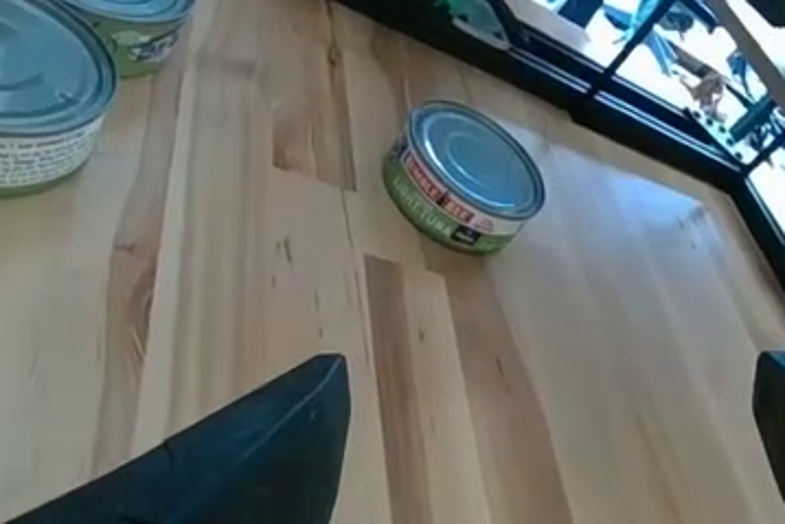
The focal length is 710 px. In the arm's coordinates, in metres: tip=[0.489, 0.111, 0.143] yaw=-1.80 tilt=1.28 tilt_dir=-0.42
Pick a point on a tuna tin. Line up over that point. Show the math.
Tuna tin: at (463, 178)
Spot straight below the gripper: below the picture
Offset right in the picture ~ 0.042 m
Offset up in the picture ~ 0.232 m
Picture right, in the arm's axes = (cos(yaw), sin(yaw)) = (cos(-1.80), sin(-1.80)) = (-0.227, -0.974)
Picture up, in the arm's axes = (-sin(yaw), cos(yaw)) = (0.974, -0.227)
Move = offset right * picture right + offset up * picture up = 0.042 * (-0.227, -0.974) + 0.232 * (0.974, -0.227) = (0.216, -0.094) m
Target = tip + move = (0.489, 0.111) + (0.216, -0.094) = (0.705, 0.017) m
Distance to move = sqrt(0.216**2 + (-0.094)**2) = 0.236 m
Already lined up (within 0.02 m)? 0.236 >= 0.02, so no
